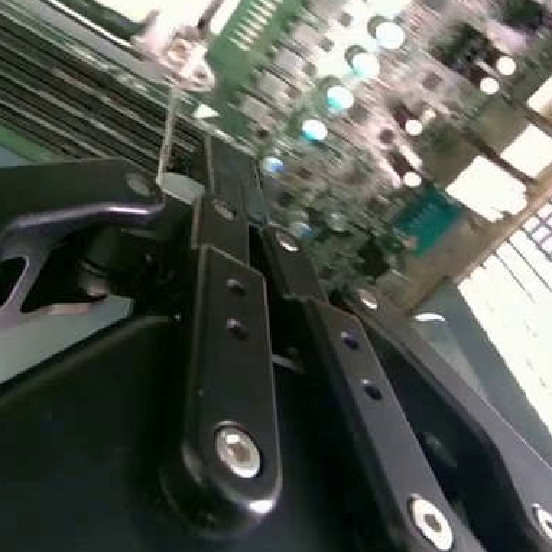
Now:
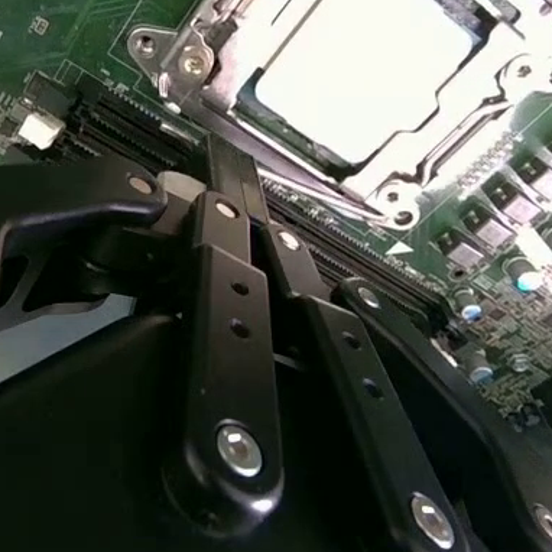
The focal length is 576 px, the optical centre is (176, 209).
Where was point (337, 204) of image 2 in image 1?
[139, 69]
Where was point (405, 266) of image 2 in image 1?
[214, 129]
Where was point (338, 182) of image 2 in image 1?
[132, 45]
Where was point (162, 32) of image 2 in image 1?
out of view
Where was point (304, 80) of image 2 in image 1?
out of view
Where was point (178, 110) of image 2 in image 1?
out of view
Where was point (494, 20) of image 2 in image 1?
out of view
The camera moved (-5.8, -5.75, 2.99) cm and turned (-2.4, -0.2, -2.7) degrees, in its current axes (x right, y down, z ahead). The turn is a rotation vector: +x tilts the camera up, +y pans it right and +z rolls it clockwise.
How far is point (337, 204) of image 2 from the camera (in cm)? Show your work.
Match in image 1: (139, 69)
Lens distortion: small
Without the rotation = (139, 69) rotated by (2.4, 0.2, 2.7) degrees = (148, 42)
Disparity in x = 148 - 337 = -189 px
Pixels from centre = 148 - 176 = -28 px
Depth = (focal length * move right - pixels from centre * move ahead) / disparity = (576 * (-5.8) - (-28) * 2.99) / (-189) = (-3340.8 - (-83.72)) / (-189) = -3257.08 / (-189) = 17.2 cm
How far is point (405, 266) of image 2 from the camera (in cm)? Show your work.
Match in image 1: (214, 129)
Lens distortion: small
Without the rotation = (214, 129) rotated by (2.4, 0.2, 2.7) degrees = (221, 106)
Disparity in x = 221 - 405 = -184 px
Pixels from centre = 221 - 176 = 45 px
Depth = (focal length * move right - pixels from centre * move ahead) / disparity = (576 * (-5.8) - 45 * 2.99) / (-184) = (-3340.8 - 134.55) / (-184) = -3475.35 / (-184) = 18.9 cm
